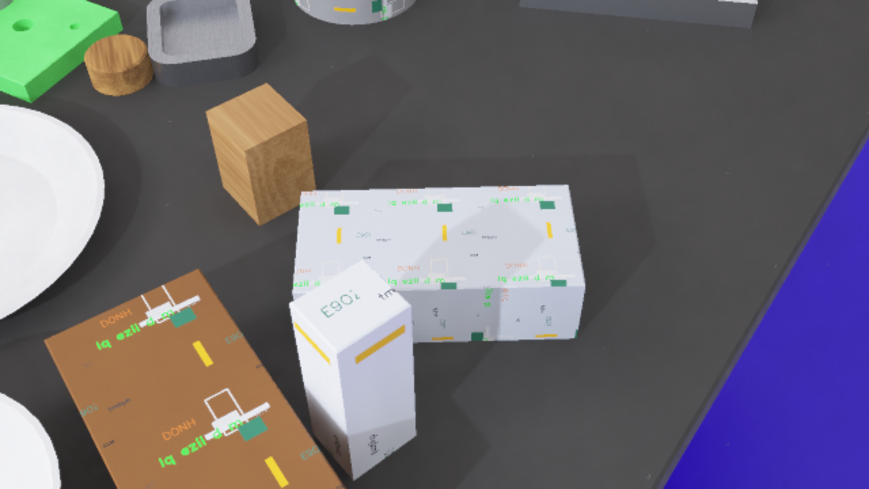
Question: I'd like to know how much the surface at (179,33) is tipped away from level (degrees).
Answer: 0

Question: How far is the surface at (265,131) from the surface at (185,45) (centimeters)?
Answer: 17

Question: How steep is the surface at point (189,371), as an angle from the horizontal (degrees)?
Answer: 0

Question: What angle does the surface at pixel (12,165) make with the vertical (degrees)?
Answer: 89

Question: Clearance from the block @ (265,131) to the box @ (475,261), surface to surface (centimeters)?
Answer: 3

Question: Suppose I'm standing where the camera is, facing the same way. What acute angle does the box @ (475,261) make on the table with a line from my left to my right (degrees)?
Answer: 2

